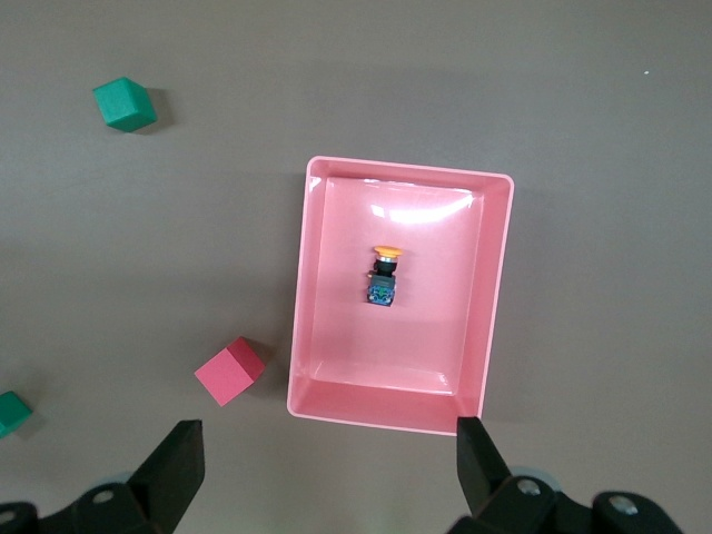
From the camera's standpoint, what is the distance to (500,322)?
0.610m

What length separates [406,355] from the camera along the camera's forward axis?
0.624 metres

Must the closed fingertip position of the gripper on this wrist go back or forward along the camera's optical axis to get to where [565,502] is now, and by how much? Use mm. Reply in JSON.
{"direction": "back", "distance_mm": 59}

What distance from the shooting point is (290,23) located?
0.576 metres

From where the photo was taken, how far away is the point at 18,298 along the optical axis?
2.127 ft

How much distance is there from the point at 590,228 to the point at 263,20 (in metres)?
0.527

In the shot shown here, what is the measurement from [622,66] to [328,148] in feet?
1.314

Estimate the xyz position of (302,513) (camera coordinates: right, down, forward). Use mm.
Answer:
(-88, 381, 665)

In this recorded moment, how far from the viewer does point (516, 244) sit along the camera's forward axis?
595 mm

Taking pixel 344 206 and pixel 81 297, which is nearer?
pixel 344 206

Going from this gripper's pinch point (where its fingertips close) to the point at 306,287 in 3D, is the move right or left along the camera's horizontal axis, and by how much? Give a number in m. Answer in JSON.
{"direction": "left", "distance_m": 0.056}

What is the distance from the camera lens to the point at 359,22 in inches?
22.46

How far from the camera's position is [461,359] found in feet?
2.029

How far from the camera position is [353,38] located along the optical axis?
0.574m

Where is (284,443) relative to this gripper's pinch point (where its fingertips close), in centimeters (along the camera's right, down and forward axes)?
(-10.2, 20.6, 48.8)

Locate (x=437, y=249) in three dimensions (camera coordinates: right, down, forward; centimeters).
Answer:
(11.1, -2.7, 60.2)

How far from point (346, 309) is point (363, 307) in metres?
0.024

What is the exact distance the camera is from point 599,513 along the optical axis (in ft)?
0.311

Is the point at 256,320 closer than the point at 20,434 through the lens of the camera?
Yes

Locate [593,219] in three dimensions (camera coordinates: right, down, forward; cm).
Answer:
(32.1, -6.7, 58.4)

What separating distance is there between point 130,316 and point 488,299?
51.5 cm

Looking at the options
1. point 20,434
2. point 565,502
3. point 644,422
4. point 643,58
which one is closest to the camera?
point 565,502

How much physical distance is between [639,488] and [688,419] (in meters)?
0.124

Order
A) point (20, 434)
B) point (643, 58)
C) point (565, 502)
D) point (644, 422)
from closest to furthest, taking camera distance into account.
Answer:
point (565, 502) → point (643, 58) → point (644, 422) → point (20, 434)

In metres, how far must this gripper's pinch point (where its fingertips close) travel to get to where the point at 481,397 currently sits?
0.401

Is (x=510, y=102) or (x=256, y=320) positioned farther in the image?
(x=256, y=320)

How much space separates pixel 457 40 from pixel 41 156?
0.609m
